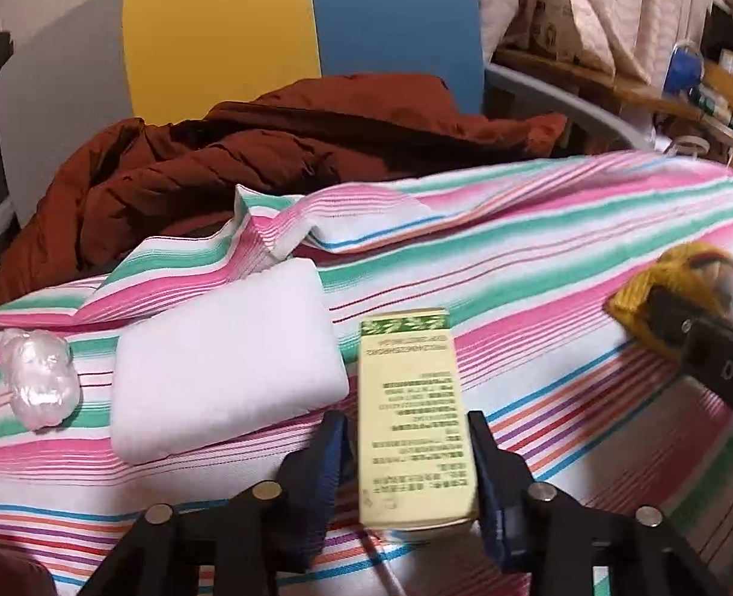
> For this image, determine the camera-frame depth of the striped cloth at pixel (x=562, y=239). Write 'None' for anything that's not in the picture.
8.2 inches.
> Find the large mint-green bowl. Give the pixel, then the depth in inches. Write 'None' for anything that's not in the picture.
None
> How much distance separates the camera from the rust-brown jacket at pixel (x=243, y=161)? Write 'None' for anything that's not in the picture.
12.2 inches.
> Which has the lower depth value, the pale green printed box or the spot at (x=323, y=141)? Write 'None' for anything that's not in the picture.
The pale green printed box.
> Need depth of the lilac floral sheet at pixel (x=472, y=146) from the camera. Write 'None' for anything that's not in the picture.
None
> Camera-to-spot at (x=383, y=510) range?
3.2 inches.
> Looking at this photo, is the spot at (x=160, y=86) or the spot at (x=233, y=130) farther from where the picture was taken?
The spot at (x=160, y=86).
